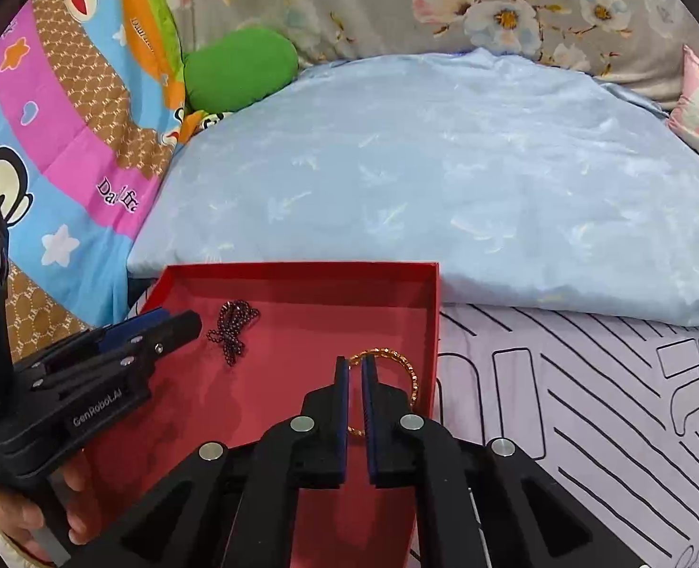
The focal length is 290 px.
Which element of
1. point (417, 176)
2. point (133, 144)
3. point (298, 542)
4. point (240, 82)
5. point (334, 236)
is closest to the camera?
point (298, 542)

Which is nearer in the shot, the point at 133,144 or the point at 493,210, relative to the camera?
the point at 493,210

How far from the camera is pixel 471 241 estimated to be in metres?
0.198

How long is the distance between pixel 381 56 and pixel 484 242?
0.798 m

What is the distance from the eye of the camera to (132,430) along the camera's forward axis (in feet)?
0.612

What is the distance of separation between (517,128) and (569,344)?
0.970 feet

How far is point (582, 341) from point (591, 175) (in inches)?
7.81

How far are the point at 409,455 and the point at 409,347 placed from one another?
12.5 cm

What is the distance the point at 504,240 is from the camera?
19.2 cm

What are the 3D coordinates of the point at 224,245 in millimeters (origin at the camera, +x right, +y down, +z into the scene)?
(-116, -36, 255)

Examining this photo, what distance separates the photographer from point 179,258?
0.861 ft

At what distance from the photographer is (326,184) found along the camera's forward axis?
28.3 cm

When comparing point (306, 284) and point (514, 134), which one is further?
point (514, 134)

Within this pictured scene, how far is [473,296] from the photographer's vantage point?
0.187m

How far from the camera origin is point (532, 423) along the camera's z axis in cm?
13.9

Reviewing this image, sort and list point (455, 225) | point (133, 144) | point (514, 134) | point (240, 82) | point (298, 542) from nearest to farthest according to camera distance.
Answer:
point (298, 542)
point (455, 225)
point (514, 134)
point (133, 144)
point (240, 82)

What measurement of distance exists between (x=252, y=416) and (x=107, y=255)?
0.330m

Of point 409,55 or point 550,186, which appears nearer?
point 550,186

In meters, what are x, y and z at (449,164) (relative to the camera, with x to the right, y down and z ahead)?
(0.099, -0.120, 0.266)

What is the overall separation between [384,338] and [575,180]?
0.253m

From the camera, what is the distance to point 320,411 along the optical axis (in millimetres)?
87

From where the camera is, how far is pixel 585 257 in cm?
16.5

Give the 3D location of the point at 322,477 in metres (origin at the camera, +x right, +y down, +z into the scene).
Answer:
(-0.007, 0.050, 0.064)
